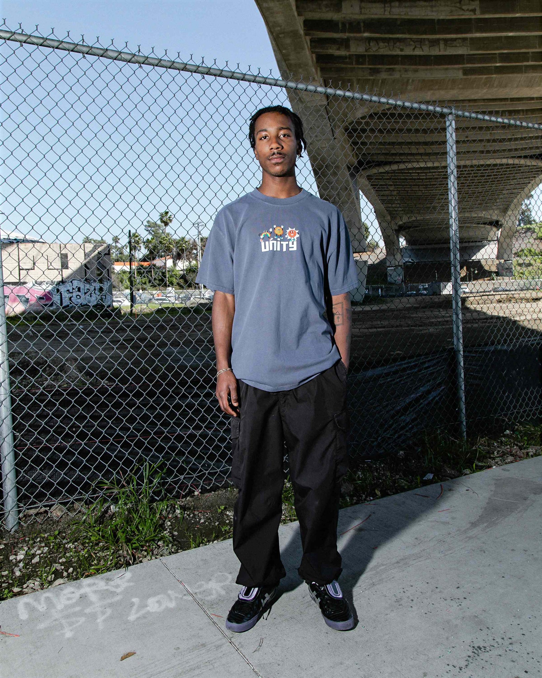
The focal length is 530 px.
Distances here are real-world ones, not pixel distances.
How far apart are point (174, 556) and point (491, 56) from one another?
21.0 m

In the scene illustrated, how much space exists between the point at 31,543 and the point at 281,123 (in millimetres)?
2530

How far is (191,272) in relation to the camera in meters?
4.97

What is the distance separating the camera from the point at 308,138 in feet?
60.2

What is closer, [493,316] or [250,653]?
[250,653]

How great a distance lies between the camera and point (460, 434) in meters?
4.37

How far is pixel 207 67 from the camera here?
330 cm

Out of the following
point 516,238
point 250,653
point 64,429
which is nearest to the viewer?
point 250,653

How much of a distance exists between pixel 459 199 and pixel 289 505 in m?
35.2

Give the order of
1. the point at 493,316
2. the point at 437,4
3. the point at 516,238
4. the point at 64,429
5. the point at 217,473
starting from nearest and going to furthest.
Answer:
the point at 217,473 < the point at 64,429 < the point at 437,4 < the point at 493,316 < the point at 516,238

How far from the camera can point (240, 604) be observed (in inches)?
85.0

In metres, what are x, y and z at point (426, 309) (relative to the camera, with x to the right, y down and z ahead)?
(8.80, -1.67, 29.73)

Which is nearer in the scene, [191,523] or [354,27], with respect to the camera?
[191,523]

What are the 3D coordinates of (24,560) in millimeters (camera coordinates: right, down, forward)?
(-1293, 1164, 2764)

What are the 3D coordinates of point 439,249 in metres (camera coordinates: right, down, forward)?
(22.06, -11.65, 68.69)

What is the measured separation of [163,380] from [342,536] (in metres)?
5.76

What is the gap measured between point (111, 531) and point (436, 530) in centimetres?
181

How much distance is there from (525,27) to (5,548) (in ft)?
65.6

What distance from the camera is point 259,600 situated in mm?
2182

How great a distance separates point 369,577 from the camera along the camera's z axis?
2494 millimetres

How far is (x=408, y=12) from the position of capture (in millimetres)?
15562

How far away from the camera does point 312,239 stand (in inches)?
85.2

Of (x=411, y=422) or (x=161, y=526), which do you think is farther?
(x=411, y=422)
